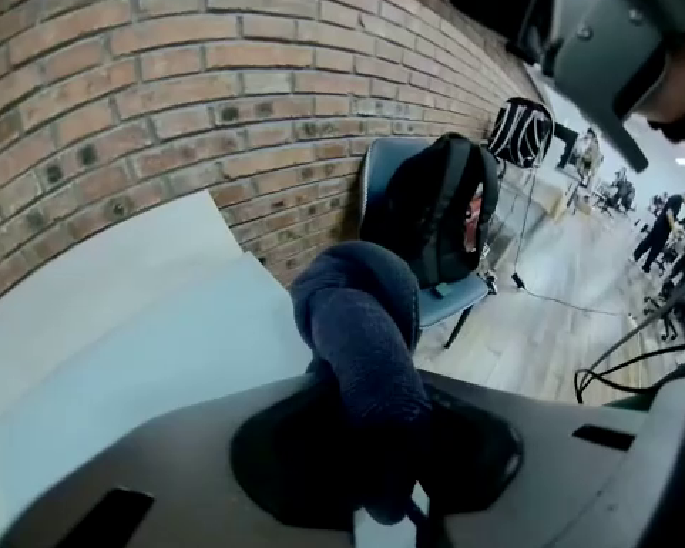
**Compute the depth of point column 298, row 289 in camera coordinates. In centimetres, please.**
About 11.4 centimetres from the camera.

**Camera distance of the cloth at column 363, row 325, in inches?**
About 3.4 inches from the camera.

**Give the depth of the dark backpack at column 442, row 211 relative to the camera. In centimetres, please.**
Roughly 48.0 centimetres.

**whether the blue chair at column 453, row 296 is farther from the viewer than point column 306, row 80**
yes

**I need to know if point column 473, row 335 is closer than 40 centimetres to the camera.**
no

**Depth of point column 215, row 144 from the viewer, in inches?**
Estimated at 14.9 inches.

